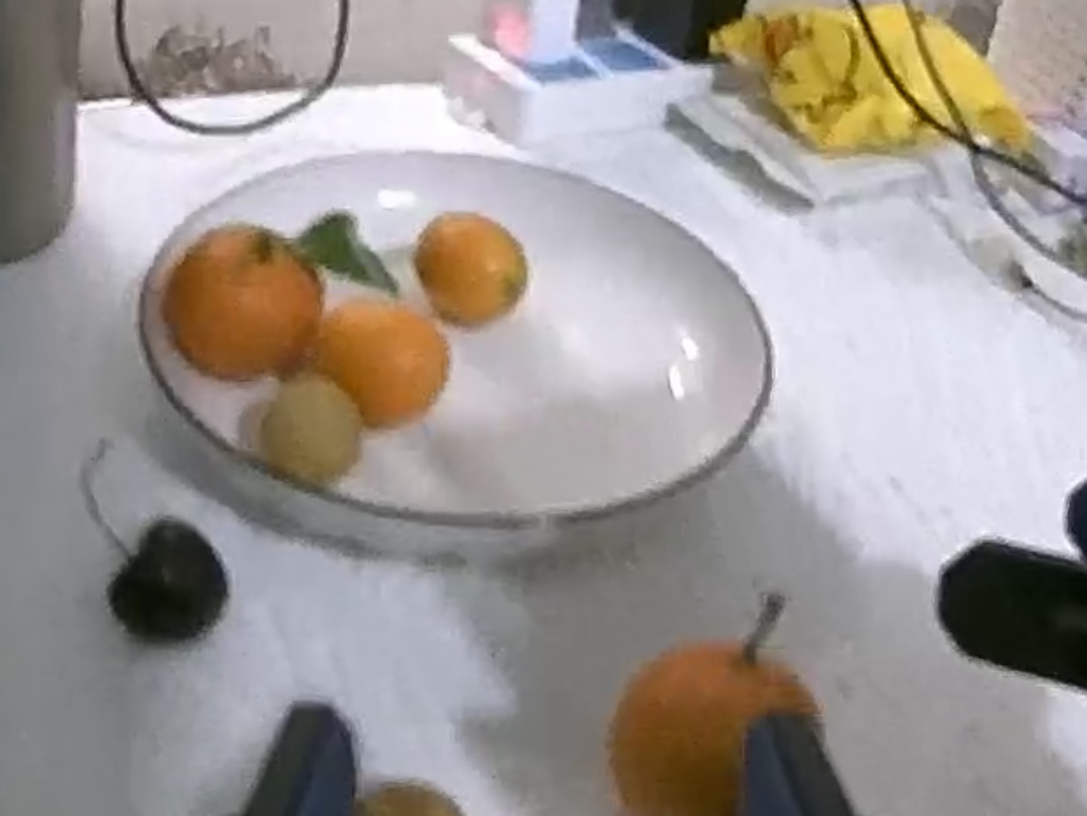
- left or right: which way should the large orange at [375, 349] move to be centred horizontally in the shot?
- Right
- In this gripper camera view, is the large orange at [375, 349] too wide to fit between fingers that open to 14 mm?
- Yes
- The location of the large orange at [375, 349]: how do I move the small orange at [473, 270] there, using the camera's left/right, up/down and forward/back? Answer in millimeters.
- Left by 22 mm, down by 28 mm, back by 40 mm
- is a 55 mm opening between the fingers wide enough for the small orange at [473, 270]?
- Yes
